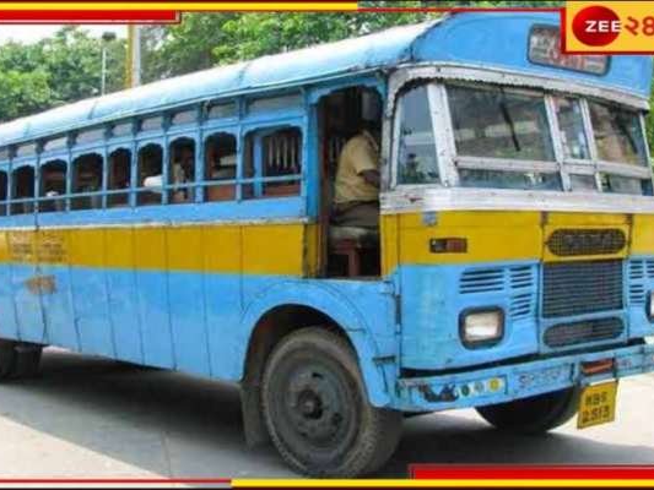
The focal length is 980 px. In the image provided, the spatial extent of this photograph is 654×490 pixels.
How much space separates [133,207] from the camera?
24.4 feet

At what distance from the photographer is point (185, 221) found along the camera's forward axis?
22.5ft

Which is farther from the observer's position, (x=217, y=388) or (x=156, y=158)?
(x=217, y=388)

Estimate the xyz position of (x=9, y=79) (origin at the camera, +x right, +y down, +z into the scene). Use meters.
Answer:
(-9.90, -5.18, 30.23)

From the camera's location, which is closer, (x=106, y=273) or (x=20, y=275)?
(x=106, y=273)

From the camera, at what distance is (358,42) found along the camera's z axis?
5696 millimetres

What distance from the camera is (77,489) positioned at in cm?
555

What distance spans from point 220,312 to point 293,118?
4.66 feet

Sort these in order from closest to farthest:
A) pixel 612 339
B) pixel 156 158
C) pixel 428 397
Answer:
pixel 428 397, pixel 612 339, pixel 156 158

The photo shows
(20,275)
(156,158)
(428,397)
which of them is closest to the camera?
(428,397)

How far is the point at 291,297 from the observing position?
19.4 feet

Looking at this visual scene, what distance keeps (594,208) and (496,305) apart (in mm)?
1054

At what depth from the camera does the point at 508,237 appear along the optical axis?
18.0ft

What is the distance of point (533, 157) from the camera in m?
5.87

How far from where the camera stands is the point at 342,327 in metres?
5.55

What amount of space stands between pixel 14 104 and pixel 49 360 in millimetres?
21228

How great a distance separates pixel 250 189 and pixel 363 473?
1.98m

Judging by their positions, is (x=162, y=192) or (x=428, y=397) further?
(x=162, y=192)

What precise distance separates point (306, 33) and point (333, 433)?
1321cm

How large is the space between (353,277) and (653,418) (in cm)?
353

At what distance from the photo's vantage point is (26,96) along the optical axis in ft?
103

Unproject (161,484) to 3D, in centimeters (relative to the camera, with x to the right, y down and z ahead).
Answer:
(-100, 144, 587)

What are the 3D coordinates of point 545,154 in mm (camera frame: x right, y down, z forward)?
(1312, -542, 5936)
